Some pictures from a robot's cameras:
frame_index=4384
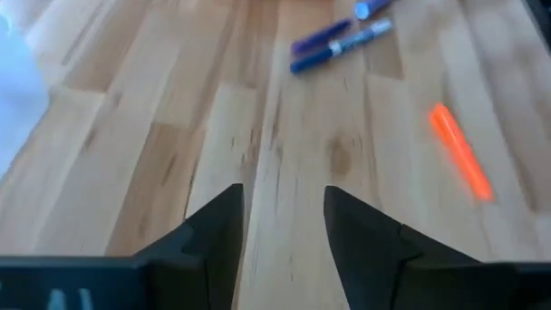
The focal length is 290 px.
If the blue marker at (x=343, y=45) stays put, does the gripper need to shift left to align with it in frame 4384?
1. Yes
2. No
2
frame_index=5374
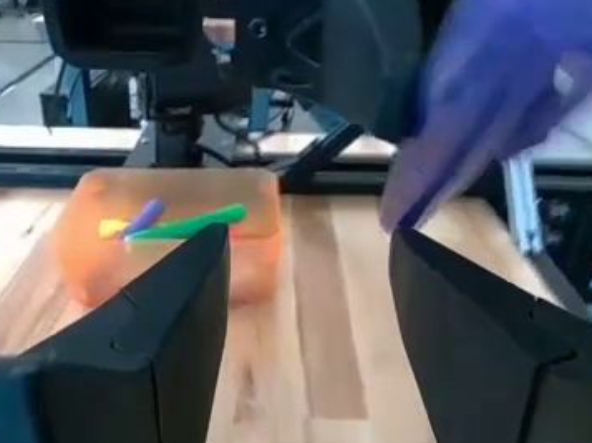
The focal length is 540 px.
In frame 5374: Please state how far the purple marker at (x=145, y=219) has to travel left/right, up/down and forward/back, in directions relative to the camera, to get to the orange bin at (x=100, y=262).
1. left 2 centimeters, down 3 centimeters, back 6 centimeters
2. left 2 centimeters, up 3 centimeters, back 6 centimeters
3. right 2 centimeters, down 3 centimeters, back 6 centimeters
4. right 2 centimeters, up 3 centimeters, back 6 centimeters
1
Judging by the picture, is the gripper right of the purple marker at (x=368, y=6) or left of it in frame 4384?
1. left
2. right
1
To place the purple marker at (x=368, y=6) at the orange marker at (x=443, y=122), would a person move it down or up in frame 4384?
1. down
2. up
1
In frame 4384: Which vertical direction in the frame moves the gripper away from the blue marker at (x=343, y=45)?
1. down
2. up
1
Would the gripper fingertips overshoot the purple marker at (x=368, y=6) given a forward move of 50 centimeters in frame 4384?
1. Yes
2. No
1
